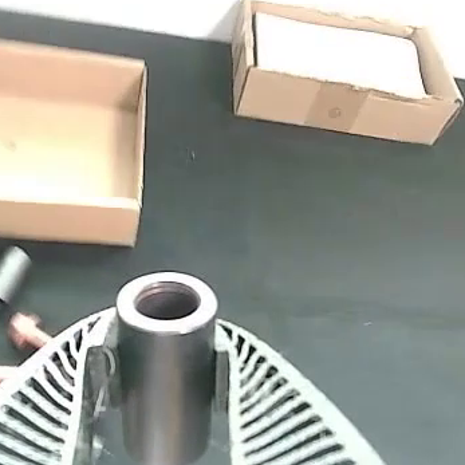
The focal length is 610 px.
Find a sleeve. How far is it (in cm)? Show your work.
Location: (162, 381)
Edge pixels: (115, 370), (214, 374)
Apparent span = √((214 - 115)² + (374 - 370)²) = 99 px
Real span ≈ 2.0 cm
Depth = focal length × real span / apparent span = 610 × 2.0 / 99 = 12.3 cm
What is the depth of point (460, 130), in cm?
57.7
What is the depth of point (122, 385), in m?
0.12
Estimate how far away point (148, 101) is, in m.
0.52
